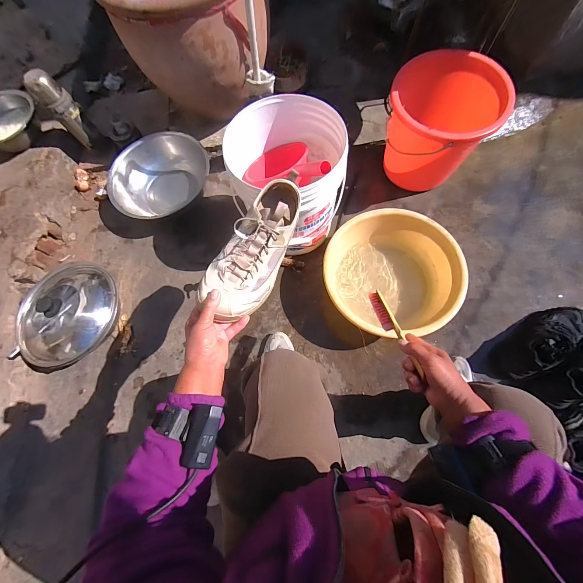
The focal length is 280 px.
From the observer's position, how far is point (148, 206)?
118.0 centimetres

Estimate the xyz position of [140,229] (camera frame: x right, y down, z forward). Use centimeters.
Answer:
(-60.6, -24.7, 110.5)

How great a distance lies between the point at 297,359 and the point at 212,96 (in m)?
1.045

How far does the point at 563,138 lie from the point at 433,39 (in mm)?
747

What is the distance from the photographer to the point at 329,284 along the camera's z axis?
83.6 cm

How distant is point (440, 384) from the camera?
40.1cm

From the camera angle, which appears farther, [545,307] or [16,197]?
[16,197]

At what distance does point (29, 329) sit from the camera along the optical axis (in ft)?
2.906

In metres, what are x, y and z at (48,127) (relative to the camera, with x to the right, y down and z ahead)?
(-1.044, -0.703, 1.185)

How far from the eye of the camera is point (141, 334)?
38.41 inches

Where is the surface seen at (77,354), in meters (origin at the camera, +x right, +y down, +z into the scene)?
(-0.677, 0.199, 0.872)

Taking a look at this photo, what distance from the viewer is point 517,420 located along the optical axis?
345 mm

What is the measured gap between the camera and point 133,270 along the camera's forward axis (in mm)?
1076

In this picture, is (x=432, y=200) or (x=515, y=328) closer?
(x=515, y=328)

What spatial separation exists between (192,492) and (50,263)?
1.192 metres

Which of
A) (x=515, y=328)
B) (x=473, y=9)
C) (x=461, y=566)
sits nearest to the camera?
(x=461, y=566)

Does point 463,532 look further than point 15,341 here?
No

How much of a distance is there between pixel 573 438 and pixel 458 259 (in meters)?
0.523

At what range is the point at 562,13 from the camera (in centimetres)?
102.0

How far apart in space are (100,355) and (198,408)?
814 mm

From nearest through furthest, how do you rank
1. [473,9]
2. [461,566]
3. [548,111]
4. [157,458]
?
1. [461,566]
2. [157,458]
3. [548,111]
4. [473,9]

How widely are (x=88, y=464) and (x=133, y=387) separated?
236 millimetres

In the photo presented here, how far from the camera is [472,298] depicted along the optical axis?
94.0cm
